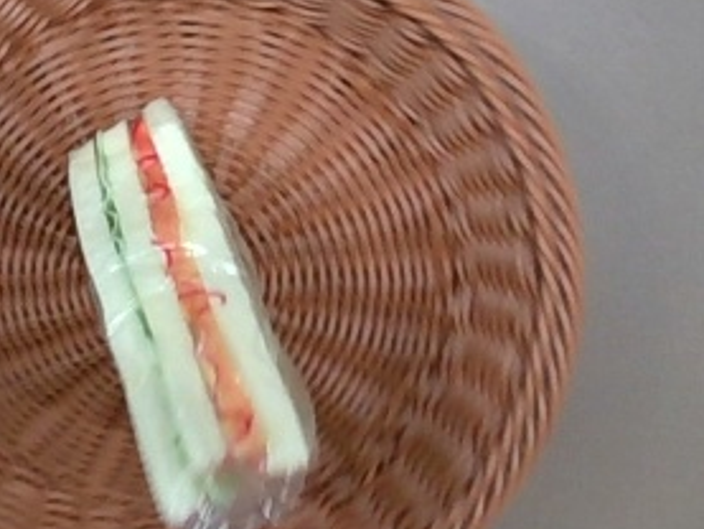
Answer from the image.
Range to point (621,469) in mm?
449
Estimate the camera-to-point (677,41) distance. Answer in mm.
408
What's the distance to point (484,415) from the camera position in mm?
388
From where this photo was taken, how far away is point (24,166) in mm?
380
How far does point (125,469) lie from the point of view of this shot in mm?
411
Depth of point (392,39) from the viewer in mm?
364
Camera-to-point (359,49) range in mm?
374
